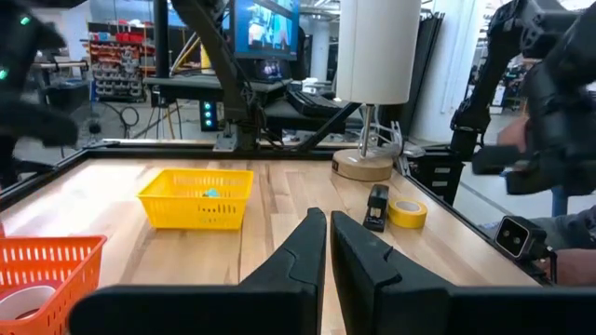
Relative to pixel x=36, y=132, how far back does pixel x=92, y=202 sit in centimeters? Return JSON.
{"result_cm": 27.5}
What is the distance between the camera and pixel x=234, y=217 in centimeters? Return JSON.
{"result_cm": 44.6}
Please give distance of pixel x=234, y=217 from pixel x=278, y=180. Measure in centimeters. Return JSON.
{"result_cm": 20.4}
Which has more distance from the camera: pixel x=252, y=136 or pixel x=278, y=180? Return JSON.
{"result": "pixel x=252, y=136"}
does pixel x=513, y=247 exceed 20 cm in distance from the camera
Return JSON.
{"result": true}
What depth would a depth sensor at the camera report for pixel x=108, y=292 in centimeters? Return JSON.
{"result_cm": 3.5}
